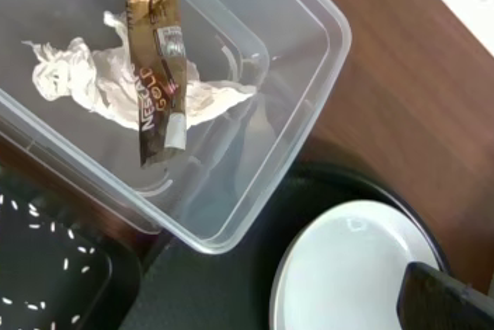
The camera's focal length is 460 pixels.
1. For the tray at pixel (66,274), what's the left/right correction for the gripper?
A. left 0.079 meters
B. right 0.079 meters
A. left 0.079 meters
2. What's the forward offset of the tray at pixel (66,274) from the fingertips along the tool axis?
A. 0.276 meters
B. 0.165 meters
B. 0.165 meters
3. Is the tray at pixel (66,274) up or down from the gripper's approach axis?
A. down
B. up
A. down
